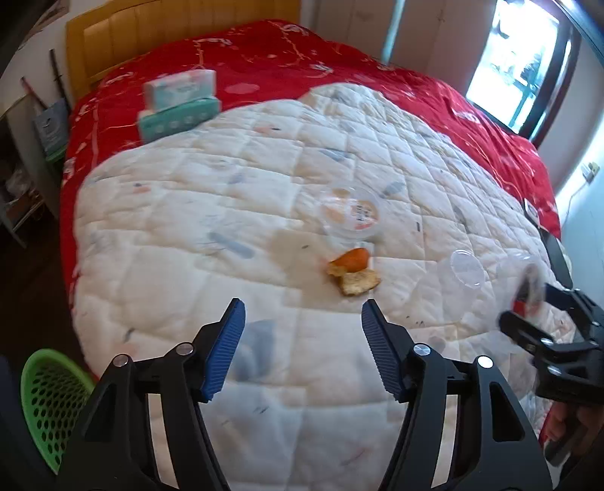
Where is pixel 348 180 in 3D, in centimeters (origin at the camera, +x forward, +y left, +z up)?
(28.5, -5.7, 8.0)

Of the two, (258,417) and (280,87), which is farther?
(280,87)

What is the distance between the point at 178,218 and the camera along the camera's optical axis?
203 mm

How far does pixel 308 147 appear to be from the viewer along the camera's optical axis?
31.8cm

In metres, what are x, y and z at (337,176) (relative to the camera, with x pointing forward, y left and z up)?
(0.286, -0.043, 0.085)

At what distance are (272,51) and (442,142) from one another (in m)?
1.055

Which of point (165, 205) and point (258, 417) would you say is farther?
point (165, 205)

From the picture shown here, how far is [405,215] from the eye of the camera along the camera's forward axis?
261 mm

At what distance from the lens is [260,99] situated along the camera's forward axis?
43.3 centimetres

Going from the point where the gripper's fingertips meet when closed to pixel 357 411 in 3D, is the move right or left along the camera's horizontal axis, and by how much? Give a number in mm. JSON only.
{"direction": "right", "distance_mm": 37}

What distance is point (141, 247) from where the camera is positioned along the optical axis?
0.176 metres

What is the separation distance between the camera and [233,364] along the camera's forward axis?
0.134m

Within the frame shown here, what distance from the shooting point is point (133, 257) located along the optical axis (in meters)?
0.169

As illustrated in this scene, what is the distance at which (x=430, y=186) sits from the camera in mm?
310

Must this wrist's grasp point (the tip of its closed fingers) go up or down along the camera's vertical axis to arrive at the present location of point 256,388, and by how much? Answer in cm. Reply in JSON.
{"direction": "down", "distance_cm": 5.9}

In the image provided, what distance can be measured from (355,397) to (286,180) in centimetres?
23.4

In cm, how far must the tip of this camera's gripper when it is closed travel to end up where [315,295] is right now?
5.6

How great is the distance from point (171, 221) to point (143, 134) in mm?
246

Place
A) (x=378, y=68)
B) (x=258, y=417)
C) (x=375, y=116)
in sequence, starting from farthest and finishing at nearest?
1. (x=378, y=68)
2. (x=375, y=116)
3. (x=258, y=417)

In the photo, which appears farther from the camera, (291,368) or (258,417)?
(291,368)

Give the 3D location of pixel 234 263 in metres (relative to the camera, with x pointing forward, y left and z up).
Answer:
(0.186, 0.057, -0.016)

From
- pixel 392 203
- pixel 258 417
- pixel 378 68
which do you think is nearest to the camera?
pixel 258 417

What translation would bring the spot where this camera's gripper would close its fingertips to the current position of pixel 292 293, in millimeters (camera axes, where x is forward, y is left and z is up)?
(52, 9, -5)

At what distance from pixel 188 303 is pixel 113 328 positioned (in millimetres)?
74

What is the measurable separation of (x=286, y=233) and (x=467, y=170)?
16.71 inches

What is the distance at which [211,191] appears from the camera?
0.771 ft

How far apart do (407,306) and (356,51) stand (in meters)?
1.472
